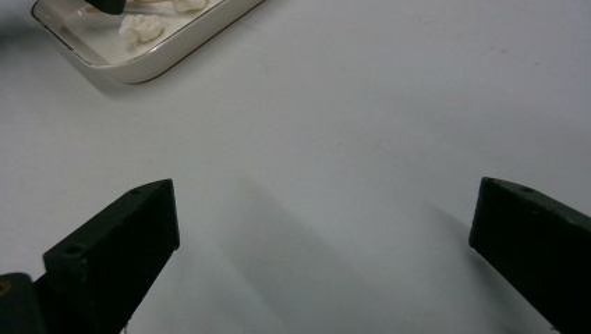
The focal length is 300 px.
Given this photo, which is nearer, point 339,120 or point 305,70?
point 339,120

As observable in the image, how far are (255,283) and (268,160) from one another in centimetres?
5.1

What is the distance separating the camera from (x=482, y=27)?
0.514 ft

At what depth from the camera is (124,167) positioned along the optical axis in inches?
5.66

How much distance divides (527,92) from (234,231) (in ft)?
0.448

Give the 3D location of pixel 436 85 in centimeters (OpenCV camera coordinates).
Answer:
(6.6, -3.8, 14.0)

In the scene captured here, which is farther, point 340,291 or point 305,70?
point 305,70

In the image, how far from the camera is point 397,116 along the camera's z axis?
134 millimetres

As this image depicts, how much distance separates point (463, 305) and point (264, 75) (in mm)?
135

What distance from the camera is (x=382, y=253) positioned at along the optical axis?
10.3 cm

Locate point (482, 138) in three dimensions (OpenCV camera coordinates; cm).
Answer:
(7.5, -1.1, 12.1)

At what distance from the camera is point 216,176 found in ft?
0.434

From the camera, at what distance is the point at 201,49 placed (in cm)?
18.8

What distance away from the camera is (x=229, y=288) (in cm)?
10.4

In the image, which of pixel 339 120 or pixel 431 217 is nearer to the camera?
pixel 431 217

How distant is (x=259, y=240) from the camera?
112 mm

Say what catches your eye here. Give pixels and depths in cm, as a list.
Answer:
- tray (174, 53): 17.4 cm

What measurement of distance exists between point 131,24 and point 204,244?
15.8 centimetres
